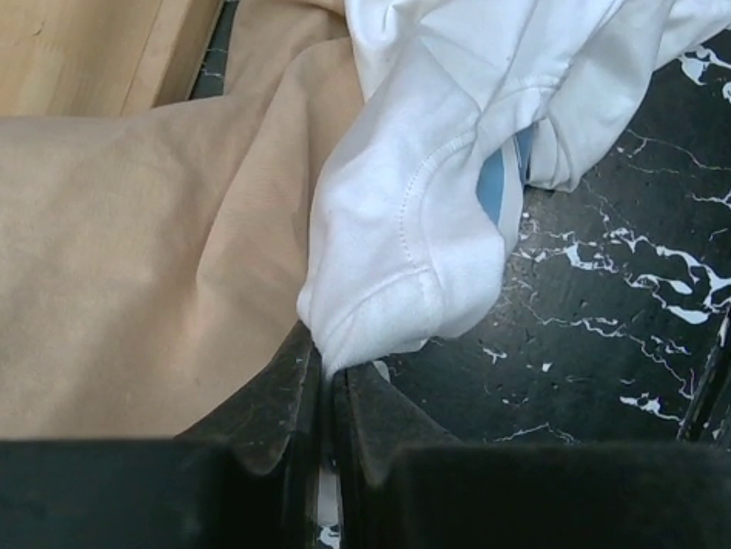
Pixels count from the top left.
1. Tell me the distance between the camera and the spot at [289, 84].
320 millimeters
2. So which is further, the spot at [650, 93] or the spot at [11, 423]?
the spot at [650, 93]
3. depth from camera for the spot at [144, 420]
174 millimeters
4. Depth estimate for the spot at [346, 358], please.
114 millimeters
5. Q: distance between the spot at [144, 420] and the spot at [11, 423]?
36 millimeters
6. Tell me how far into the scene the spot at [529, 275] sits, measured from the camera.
394 millimeters
